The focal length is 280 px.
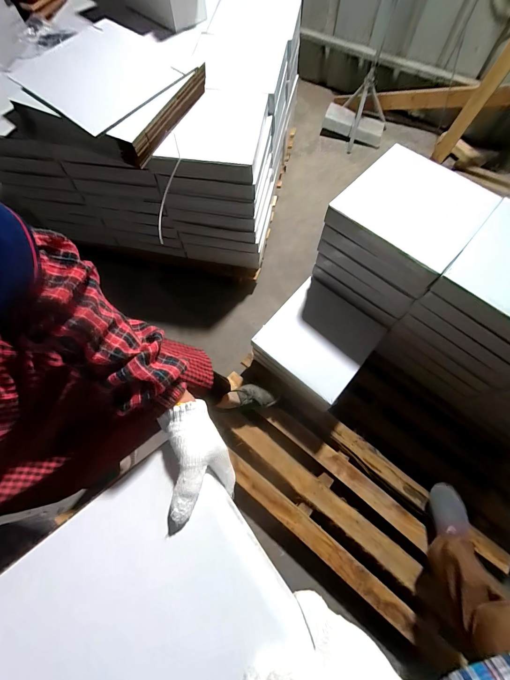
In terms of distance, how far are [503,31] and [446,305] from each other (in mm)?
1366

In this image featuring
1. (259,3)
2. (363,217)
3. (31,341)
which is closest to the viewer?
(31,341)

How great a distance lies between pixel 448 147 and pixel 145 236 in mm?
1381

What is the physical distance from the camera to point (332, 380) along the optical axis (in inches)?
34.12

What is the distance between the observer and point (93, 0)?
123.0 cm

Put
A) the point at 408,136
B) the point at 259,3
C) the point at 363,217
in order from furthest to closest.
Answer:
1. the point at 408,136
2. the point at 259,3
3. the point at 363,217

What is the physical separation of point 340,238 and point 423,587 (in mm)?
1029

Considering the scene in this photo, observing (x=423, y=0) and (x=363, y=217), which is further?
(x=423, y=0)

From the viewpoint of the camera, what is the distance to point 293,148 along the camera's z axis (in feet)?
4.909

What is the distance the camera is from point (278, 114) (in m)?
0.953

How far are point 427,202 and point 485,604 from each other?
87.5 cm

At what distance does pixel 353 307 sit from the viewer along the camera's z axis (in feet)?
3.082

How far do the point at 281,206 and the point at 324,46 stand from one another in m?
0.789

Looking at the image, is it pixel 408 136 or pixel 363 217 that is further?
pixel 408 136

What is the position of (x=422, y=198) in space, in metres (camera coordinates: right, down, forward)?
(0.452, -0.383, 0.767)

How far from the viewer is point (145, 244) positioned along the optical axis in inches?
47.70

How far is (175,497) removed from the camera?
0.294m

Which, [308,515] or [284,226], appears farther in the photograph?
[284,226]

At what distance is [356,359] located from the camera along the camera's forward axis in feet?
2.938

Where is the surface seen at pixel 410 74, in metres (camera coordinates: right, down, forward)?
(0.761, -1.297, 1.387)

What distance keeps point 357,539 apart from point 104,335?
959 mm

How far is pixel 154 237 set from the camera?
115.7 centimetres

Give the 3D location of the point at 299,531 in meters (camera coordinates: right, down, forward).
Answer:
(0.135, 0.583, 0.867)
